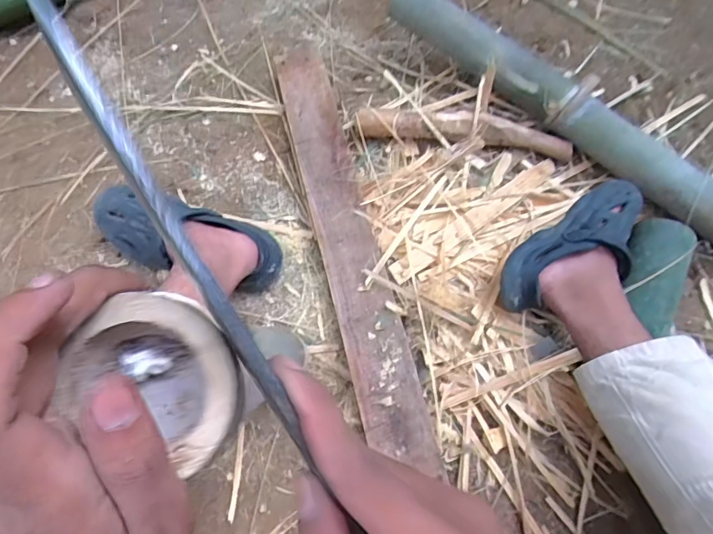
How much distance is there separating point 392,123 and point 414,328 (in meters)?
0.346

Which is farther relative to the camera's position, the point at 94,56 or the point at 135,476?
the point at 94,56

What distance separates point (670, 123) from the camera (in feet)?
2.755

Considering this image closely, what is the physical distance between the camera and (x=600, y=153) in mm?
776

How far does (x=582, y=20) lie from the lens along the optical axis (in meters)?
0.958

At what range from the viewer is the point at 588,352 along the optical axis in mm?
565

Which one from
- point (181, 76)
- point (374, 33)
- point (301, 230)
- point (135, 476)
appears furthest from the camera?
point (374, 33)

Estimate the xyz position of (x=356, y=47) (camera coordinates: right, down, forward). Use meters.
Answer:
(-0.001, -0.428, 0.933)

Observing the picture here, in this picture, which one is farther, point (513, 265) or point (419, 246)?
point (419, 246)

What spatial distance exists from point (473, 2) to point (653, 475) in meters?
0.874

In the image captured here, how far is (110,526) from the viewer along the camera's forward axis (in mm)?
154

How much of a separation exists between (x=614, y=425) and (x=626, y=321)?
0.122 metres

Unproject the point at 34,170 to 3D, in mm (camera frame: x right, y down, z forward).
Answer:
(-542, -162, 805)

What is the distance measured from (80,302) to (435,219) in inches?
23.68

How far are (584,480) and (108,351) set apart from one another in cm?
60.7

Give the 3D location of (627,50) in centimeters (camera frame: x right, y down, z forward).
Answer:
(52.8, -42.2, 93.2)

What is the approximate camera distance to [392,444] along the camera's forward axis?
59.1 cm

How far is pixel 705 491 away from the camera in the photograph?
1.455ft

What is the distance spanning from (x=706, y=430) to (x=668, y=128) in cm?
58.3

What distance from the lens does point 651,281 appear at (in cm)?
64.5

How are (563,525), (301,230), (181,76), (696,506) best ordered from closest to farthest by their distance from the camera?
(696,506), (563,525), (301,230), (181,76)

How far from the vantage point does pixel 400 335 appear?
0.644 meters
